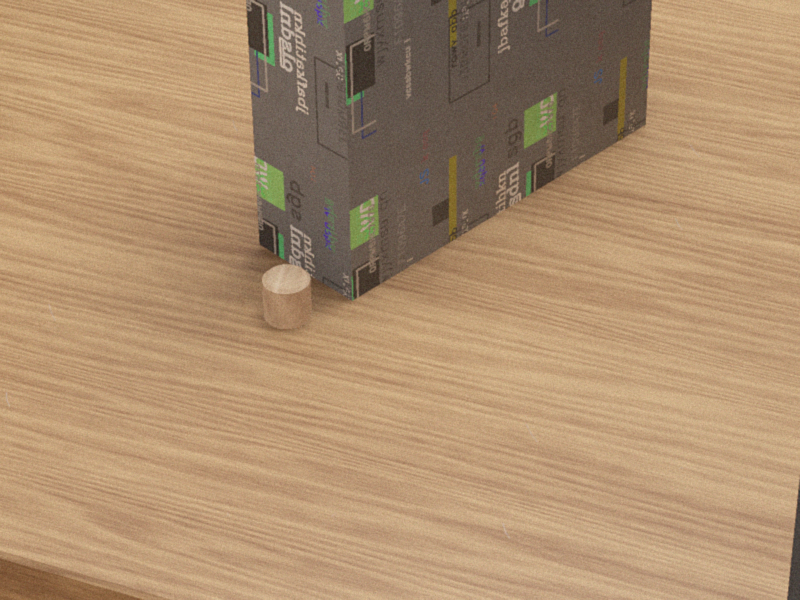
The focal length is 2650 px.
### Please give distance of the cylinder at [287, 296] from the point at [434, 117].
10.0 cm

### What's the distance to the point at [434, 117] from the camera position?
114.4 cm

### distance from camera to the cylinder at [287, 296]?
113.1 cm

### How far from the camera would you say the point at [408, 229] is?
116.5 cm

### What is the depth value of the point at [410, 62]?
111.5 cm

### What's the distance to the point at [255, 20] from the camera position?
111.8 cm

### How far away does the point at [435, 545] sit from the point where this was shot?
103.3 cm

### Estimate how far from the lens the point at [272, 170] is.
115.9 cm

